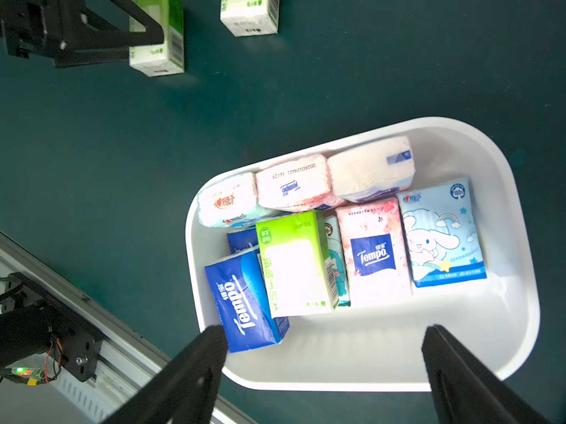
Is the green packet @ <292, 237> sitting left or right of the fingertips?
Left.

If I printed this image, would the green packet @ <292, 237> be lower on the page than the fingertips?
No.

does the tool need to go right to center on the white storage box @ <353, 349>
Yes.

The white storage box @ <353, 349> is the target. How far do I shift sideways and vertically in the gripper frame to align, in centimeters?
Right 2.9 centimeters, down 10.9 centimeters.

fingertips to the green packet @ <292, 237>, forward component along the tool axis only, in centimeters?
9.4 centimeters.

